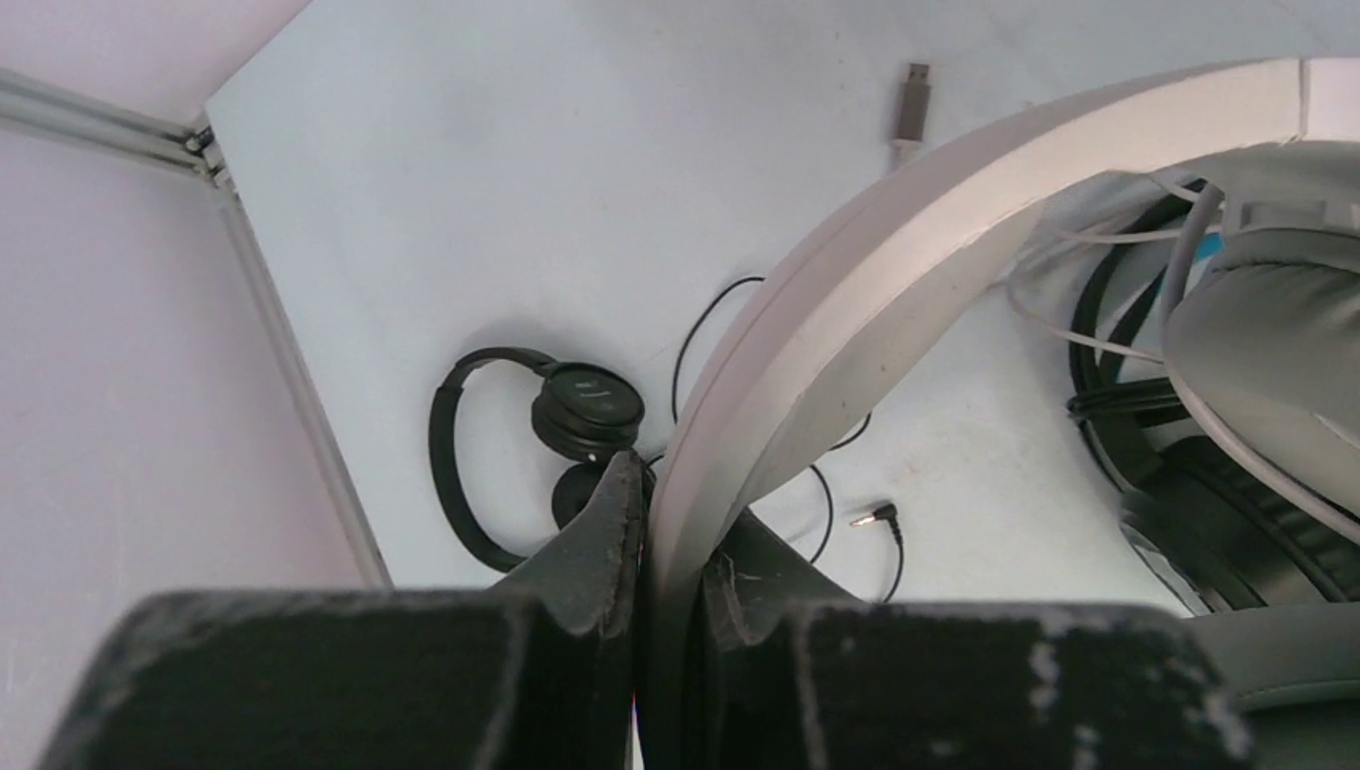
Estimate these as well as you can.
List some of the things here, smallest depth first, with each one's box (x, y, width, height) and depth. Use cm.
- black headset: [1068, 197, 292, 416], 28.4 cm
- black headset: [428, 348, 217, 225], 41.6 cm

